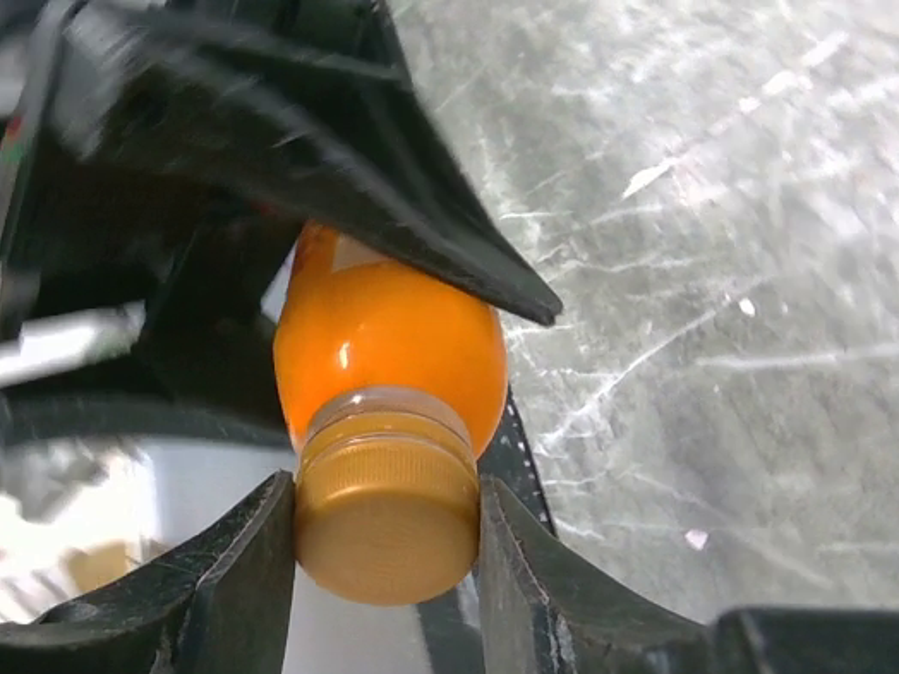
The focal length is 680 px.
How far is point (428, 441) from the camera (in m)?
0.136
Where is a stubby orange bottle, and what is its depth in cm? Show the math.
Location: (392, 369)
Endpoints: (347, 597), (409, 269)
Apparent span = sqrt((409 - 347)**2 + (597 - 269)**2) = 334 px
True span ~ 7.7 cm
Distance = focal length * true span / apparent span = 680 * 7.7 / 334 = 15.7 cm
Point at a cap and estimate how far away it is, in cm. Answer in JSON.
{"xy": [388, 479], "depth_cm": 12.8}
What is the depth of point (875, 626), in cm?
3.3
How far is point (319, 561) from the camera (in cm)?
13.6
